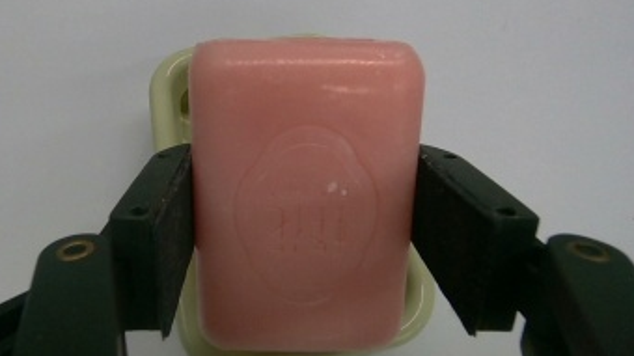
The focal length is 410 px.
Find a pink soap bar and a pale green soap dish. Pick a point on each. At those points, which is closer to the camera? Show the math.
Pink soap bar: at (306, 103), depth ≈ 8.4 cm
Pale green soap dish: at (166, 112), depth ≈ 15.3 cm
Compare the depths: 8.4 < 15.3
Closer to the camera: pink soap bar
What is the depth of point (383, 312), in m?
0.091
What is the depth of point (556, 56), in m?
0.215
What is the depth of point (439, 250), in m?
0.083
